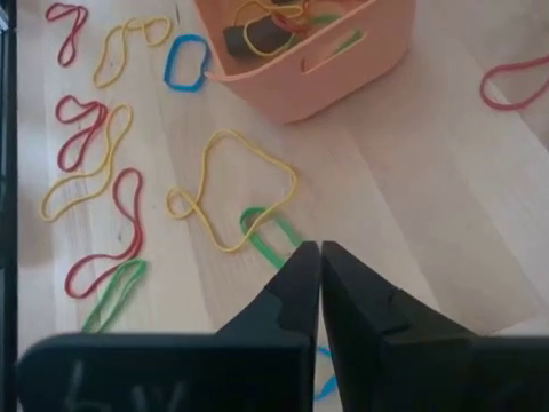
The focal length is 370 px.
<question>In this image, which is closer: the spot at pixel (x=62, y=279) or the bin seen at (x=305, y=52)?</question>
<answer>The bin seen at (x=305, y=52).</answer>
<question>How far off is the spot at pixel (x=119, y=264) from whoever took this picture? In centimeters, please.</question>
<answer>30.3 centimeters.</answer>
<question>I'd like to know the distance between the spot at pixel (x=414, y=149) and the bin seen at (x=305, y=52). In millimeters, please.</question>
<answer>94 millimeters.</answer>
